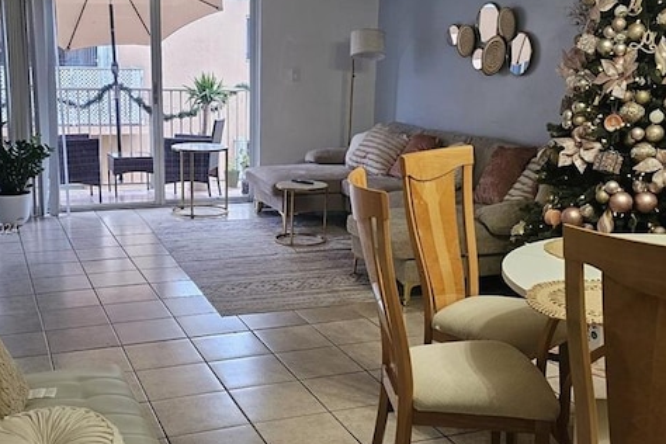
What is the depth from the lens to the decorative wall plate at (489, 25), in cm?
604.3
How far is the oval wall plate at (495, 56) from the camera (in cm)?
595.3
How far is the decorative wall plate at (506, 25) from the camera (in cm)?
582.4
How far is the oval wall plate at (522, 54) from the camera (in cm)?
571.1
